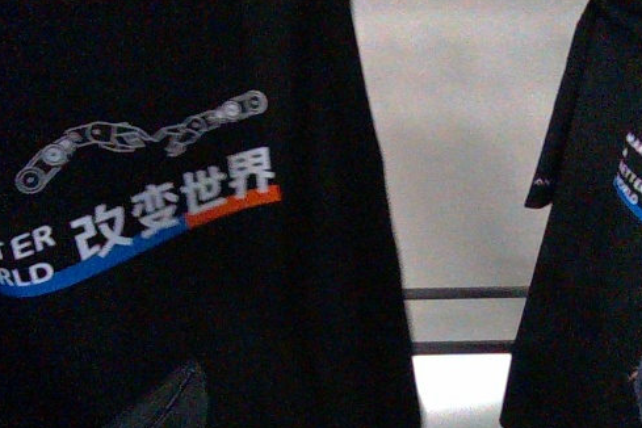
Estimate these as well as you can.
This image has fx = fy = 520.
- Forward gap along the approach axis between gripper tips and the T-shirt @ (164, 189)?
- ~8.8 inches
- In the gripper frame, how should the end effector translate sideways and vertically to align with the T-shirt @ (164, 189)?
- 5.2 inches left / 2.3 inches down
